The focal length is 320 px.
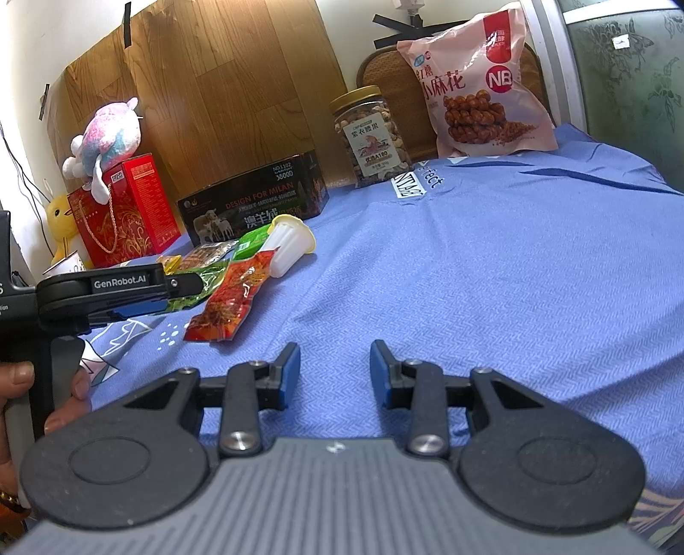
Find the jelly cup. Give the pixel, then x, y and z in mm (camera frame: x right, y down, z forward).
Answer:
[287, 247], at (-40, -25, 272)

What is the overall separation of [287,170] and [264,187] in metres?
0.039

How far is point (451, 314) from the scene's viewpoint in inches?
6.67

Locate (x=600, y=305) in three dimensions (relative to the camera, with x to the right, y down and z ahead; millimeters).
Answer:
(148, 16, 130)

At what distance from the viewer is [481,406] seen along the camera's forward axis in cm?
7.0

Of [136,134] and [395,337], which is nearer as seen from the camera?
[395,337]

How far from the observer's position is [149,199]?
0.540m

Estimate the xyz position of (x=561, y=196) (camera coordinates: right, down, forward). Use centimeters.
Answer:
(21.8, -7.7, 24.1)

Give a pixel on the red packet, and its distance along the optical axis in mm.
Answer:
(231, 305), 225 mm

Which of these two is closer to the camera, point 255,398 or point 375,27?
point 255,398

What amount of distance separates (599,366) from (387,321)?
121mm

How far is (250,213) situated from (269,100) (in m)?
0.268

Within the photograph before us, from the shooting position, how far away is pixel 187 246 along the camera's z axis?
50.5 cm

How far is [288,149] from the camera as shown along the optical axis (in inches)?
22.85

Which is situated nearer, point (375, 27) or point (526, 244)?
point (526, 244)

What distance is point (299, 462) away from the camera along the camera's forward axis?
5.1cm

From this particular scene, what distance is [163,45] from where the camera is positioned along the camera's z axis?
457mm

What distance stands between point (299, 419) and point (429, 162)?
465 millimetres

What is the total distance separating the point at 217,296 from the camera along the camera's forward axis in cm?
24.9
